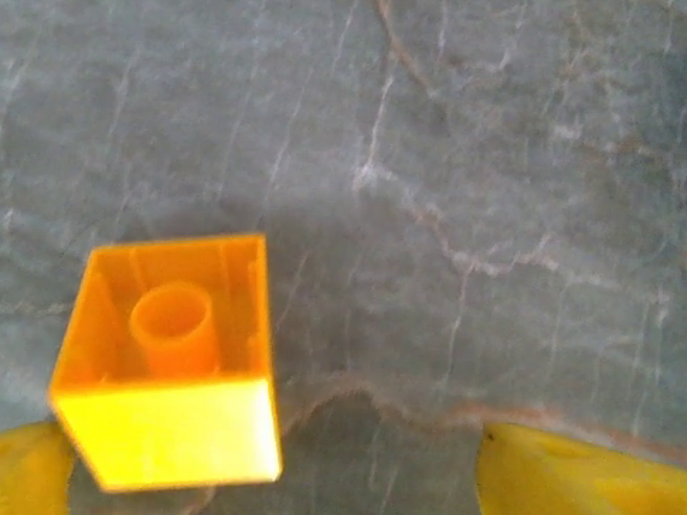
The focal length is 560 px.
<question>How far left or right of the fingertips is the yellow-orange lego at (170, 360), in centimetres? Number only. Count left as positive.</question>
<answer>1.6</answer>
